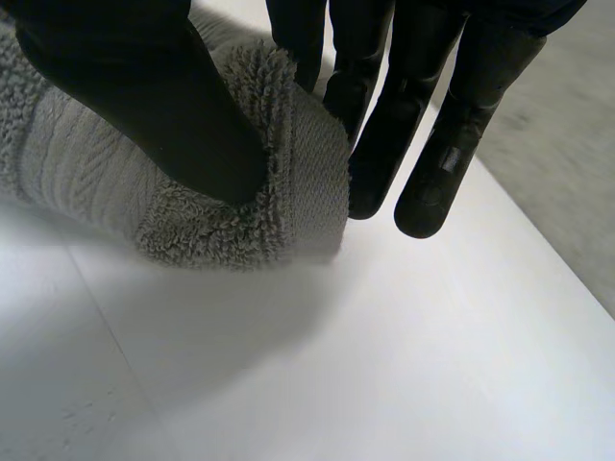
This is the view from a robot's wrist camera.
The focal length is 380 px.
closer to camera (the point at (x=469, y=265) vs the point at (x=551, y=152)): The point at (x=469, y=265)
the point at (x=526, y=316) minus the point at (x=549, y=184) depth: -12 cm
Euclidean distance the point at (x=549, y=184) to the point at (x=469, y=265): 22 cm
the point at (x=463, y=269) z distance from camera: 38 cm
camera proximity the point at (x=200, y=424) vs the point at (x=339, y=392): The point at (x=200, y=424)
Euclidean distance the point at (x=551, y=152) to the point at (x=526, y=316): 24 cm
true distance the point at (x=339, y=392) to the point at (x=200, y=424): 10 cm
